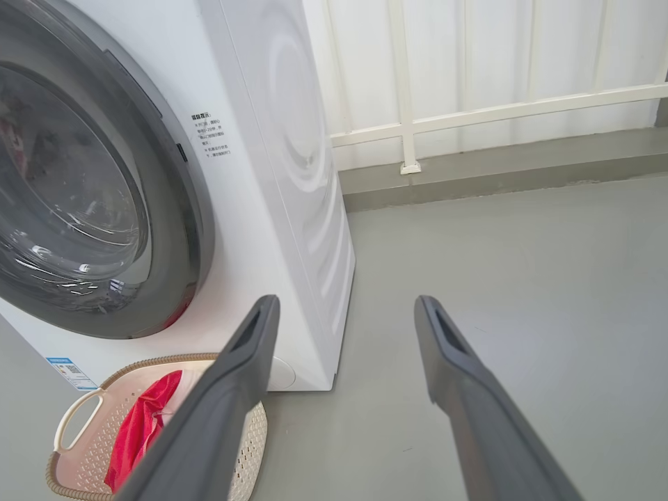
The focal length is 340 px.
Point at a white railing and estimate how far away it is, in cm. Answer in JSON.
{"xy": [662, 89], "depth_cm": 104.4}
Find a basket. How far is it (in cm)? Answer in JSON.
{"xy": [77, 461], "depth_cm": 52.5}
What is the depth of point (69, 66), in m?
0.327
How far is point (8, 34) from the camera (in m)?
0.320
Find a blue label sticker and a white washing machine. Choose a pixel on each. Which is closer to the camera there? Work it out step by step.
Blue label sticker: pixel (62, 364), depth ≈ 72.2 cm
White washing machine: pixel (133, 91), depth ≈ 33.8 cm
Compare the depths: 33.8 < 72.2
Answer: white washing machine
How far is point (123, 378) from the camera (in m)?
0.625
